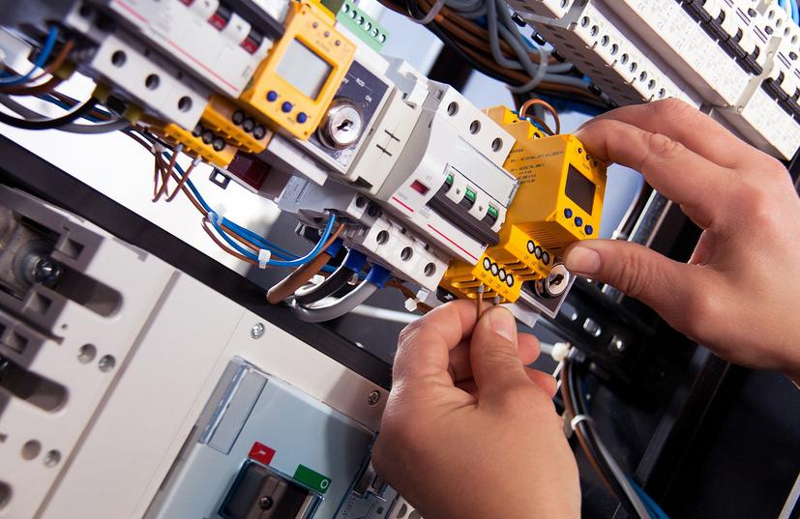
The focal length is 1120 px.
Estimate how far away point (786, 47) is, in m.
0.833
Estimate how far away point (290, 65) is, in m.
0.550
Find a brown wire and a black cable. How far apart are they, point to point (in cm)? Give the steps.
Brown wire: pixel (303, 273), depth ≈ 61.8 cm
Black cable: pixel (323, 287), depth ≈ 64.7 cm
Gap across the image ≈ 1.3 cm
Depth gap = 64.7 − 61.8 = 2.9 cm
Total distance = √(gap across the image² + depth gap²) = √(1.3² + 2.9²) = 3.2 cm
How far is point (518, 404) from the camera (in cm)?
56.5
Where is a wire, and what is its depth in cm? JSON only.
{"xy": [335, 305], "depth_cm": 63.8}
